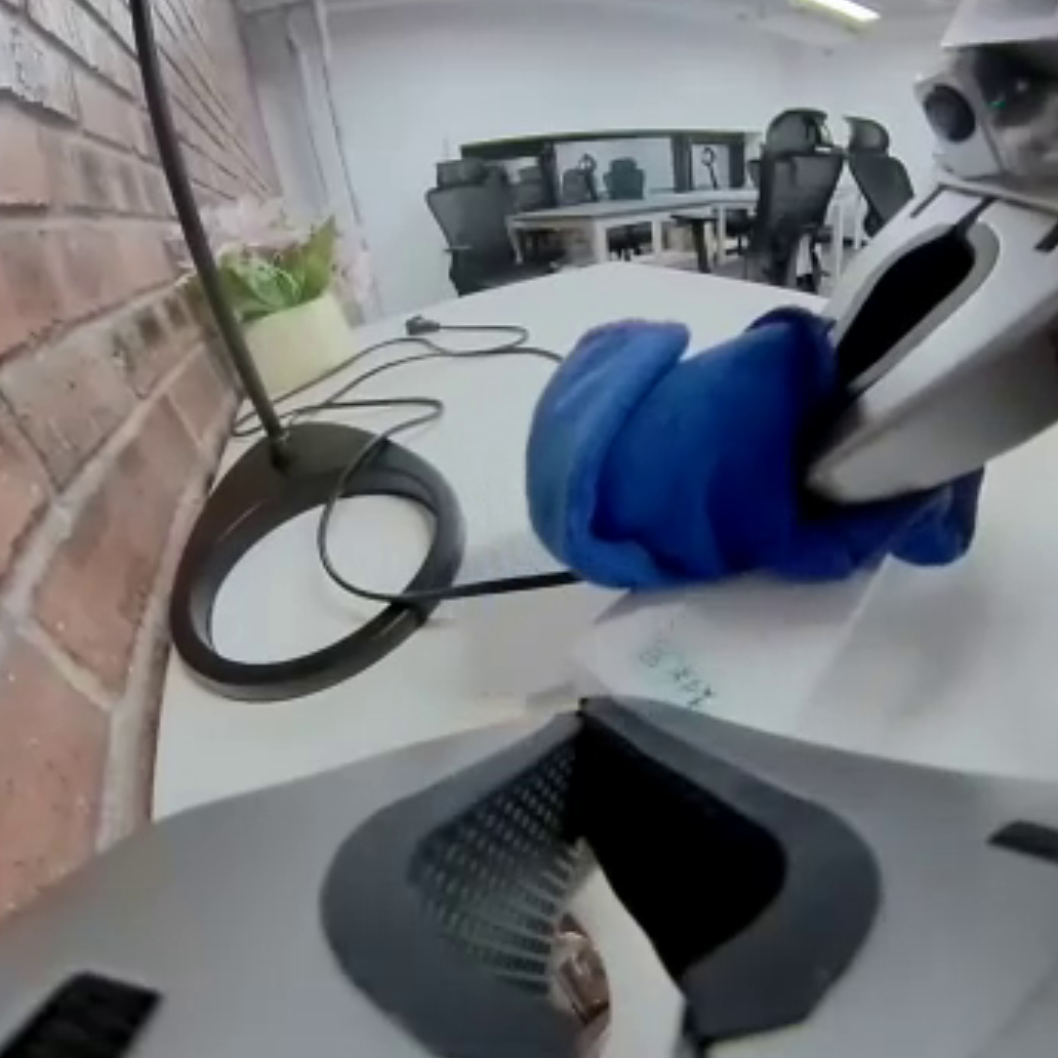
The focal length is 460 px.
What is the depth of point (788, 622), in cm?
11.1
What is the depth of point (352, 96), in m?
2.551
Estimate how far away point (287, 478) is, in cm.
24.2
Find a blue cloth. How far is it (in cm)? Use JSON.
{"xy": [665, 465], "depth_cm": 10.4}
